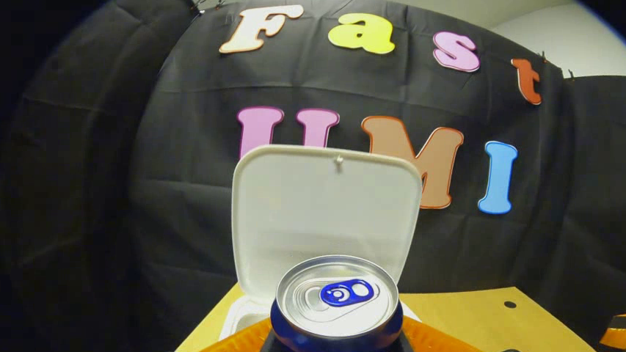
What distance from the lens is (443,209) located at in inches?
25.47

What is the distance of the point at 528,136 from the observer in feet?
1.777

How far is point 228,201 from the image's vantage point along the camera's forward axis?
695 millimetres

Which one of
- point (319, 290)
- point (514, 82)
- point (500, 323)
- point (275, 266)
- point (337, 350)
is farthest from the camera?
point (514, 82)

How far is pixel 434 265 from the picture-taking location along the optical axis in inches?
26.08

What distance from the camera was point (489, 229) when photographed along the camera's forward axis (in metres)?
0.609

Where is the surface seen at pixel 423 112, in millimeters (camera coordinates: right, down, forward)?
(326, -231, 630)

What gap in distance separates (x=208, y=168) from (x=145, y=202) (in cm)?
31.6

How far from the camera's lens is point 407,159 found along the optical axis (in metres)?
0.641

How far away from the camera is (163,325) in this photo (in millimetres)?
708

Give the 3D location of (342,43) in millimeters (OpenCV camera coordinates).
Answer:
(80, -507, 654)

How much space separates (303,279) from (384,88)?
68.4 centimetres

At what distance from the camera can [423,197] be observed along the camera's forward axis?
0.648 metres

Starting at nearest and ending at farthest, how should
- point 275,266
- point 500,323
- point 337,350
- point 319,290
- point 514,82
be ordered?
point 337,350 → point 319,290 → point 275,266 → point 500,323 → point 514,82

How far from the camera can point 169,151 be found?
69.9cm

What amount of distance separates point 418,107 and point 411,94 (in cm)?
5.1

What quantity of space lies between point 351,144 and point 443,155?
0.289 metres

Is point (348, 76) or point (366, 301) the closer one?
point (366, 301)

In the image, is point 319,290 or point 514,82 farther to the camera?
point 514,82

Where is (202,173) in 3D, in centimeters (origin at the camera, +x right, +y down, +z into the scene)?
(-35.8, -2.0, 69.8)

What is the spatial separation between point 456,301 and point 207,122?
41.60 inches

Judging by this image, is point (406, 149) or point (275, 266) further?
point (406, 149)

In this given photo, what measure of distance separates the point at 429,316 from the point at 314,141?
66.6cm
